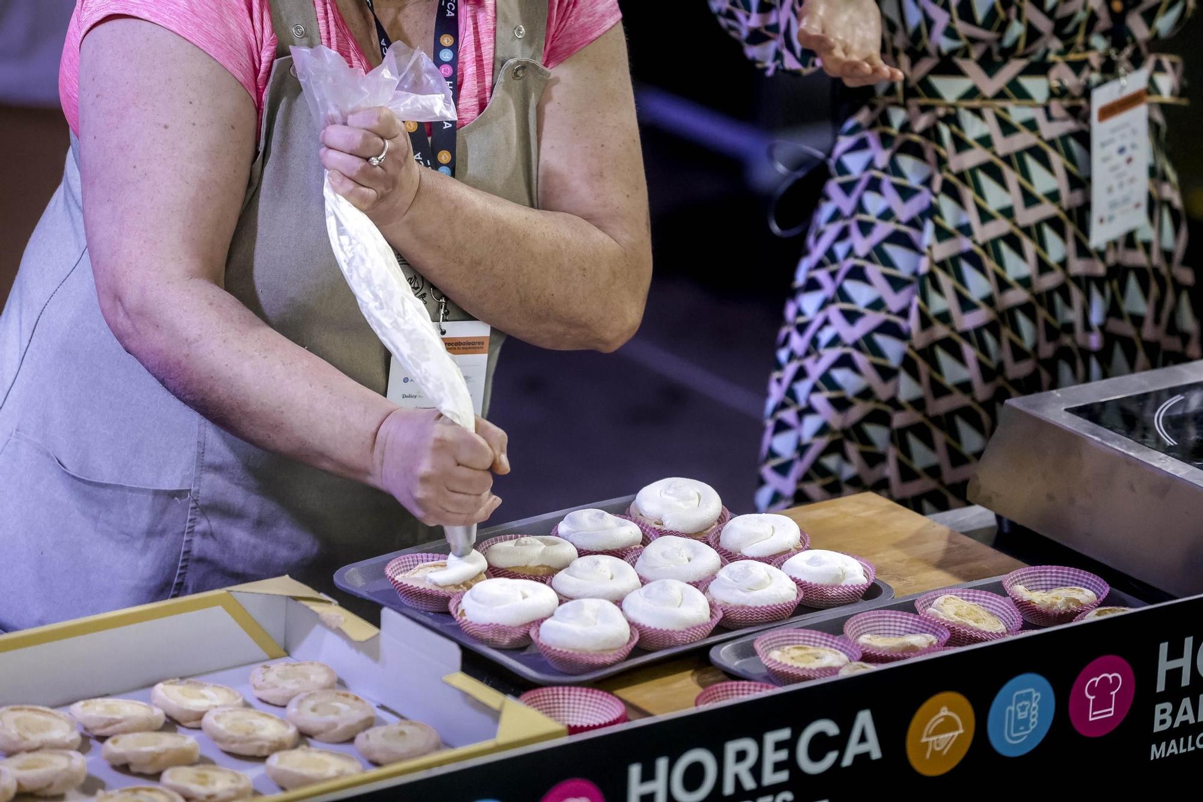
Prompt: What distance separates the meringue-topped pastry at 507,602 from the camera?
A) 2.6 m
B) 8.6 m
C) 1.4 m
D) 4.7 m
Response: C)

Prompt: What's the distance to the baking tray at 532,660 from the camera position?
A) 0.7 m
B) 1.4 m
C) 1.0 m
D) 0.5 m
Response: B)

Prompt: Is the spot at 591,32 or is the pink paper cupcake liner at 801,639 the farther one from the camera?
A) the pink paper cupcake liner at 801,639
B) the spot at 591,32
Response: B)

Prompt: Distance of the pink paper cupcake liner at 801,639 relative to the spot at 1070,521?
A) 0.3 m
B) 0.5 m
C) 0.2 m
Response: A)

Prompt: Between the spot at 591,32 and the spot at 459,579, what's the distance?
A) 4.4 m
B) 2.1 m
C) 1.0 m
D) 0.5 m
Response: D)

